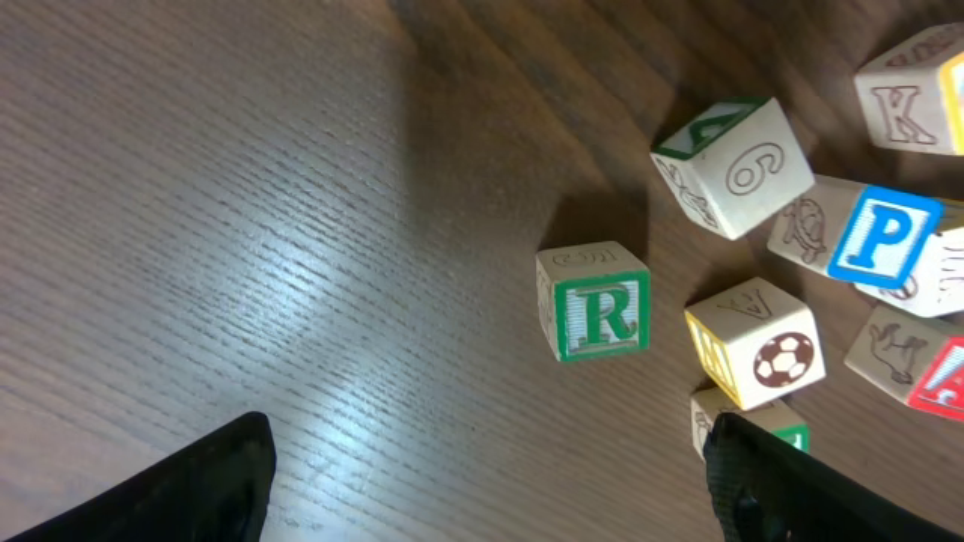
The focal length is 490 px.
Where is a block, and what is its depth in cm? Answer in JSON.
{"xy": [731, 163], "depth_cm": 13.8}
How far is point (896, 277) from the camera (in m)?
0.15
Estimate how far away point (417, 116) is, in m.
0.15
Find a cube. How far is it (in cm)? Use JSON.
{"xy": [750, 324], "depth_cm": 16.0}
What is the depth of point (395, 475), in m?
0.20
